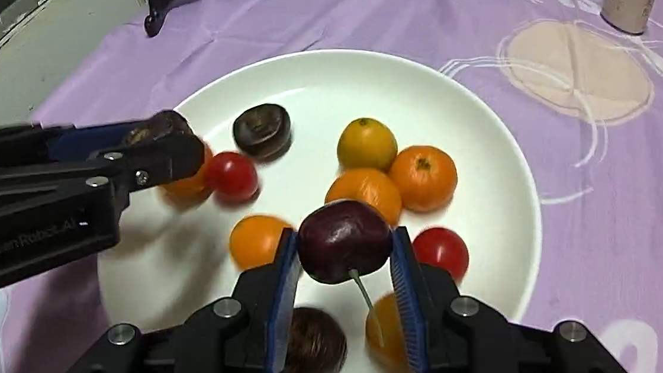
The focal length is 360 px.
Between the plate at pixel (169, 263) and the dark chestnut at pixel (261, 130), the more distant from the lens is the dark chestnut.
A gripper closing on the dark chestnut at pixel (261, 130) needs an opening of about 3.9 cm.
